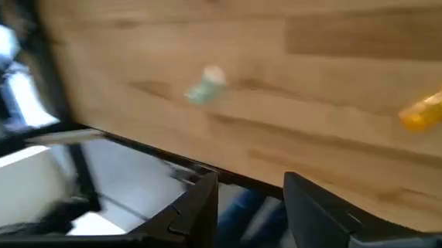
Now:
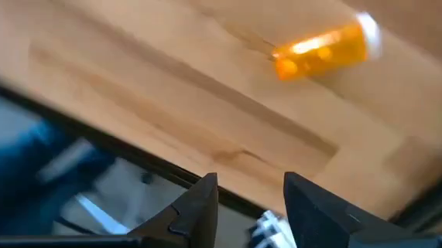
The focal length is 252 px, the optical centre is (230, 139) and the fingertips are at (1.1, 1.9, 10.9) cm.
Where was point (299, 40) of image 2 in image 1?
[419, 100]
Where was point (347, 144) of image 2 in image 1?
out of view
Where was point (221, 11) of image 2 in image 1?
[353, 101]
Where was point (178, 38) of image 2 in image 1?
[328, 124]
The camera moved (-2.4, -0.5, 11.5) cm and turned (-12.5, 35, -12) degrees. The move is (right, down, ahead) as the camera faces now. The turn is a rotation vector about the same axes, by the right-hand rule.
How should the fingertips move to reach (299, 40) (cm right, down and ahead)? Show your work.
Same point in image 1: (419, 100)
Lens distortion: small
Without the rotation = (419, 100) rotated by (12.5, -35, 12) degrees = (250, 74)
Parallax in x = 250 − 299 = -49 px
Pixels from centre = 250 − 230 = 20 px
Depth = (focal length × move right − pixels from centre × move ahead) ÷ parallax = (252 × (-2.4) − 20 × 11.5) ÷ (-49) = (-604.8 − 230) ÷ (-49) = -834.8 ÷ (-49) = 17.0 cm
Right of the camera = (x − centre x) × depth ÷ focal length = (299 − 230) × 17.0 ÷ 252 = 4.7 cm
Down from the camera = (y − centre y) × depth ÷ focal length = (40 − 139) × 17.0 ÷ 252 = -6.7 cm
Offset = (right, down, depth) − fingertips = (4.7, -6.7, 17.0) − (1.1, 1.9, 10.9) = (3.6, -8.6, 6.1) cm
Would closing now pinch that exact spot? no
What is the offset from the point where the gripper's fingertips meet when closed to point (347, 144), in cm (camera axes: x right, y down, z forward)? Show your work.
Same point in image 1: out of view, so can't triangulate
Estimated depth ≈ 21.6 cm
Right of the camera = (x − centre x) × depth ÷ focal length = (347 − 230) × 21.6 ÷ 252 = 10.0 cm
Down from the camera = (y − centre y) × depth ÷ focal length = (144 − 139) × 21.6 ÷ 252 = 0.4 cm
Offset = (right, down, depth) − fingertips = (10.0, 0.4, 21.6) − (1.1, 1.9, 10.9) = (8.9, -1.5, 10.7) cm
Would closing now pinch that exact spot? no
